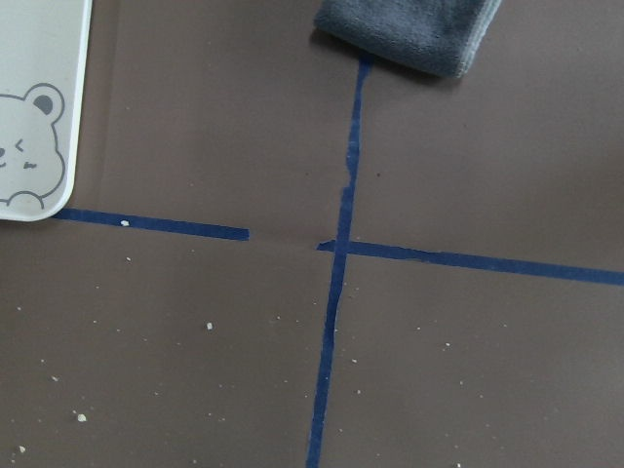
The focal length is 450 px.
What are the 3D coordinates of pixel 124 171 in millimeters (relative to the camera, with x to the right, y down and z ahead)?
(-150, -49, 358)

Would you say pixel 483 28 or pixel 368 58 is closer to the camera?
pixel 483 28

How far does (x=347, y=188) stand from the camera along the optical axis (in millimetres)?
343

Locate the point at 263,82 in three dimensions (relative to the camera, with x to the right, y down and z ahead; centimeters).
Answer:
(-3.8, -11.6, 34.9)

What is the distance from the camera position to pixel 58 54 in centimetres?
36.1

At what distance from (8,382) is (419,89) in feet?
1.316

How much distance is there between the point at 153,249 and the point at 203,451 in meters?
0.163

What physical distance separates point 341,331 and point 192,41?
0.835 ft

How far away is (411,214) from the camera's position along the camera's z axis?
338mm

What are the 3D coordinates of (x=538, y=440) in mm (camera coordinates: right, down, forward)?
(165, 152, 329)

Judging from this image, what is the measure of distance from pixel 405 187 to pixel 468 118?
0.227 feet

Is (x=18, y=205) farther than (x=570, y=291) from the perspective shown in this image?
Yes

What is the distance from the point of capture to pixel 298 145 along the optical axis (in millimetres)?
346

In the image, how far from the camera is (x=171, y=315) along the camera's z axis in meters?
0.353

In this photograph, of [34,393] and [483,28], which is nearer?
[483,28]

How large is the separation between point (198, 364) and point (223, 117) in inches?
7.61

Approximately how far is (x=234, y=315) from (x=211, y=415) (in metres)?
0.080

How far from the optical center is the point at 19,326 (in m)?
0.364

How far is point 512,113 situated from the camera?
33.3 cm

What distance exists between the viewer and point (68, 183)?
1.164ft

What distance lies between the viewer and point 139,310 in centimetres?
35.6
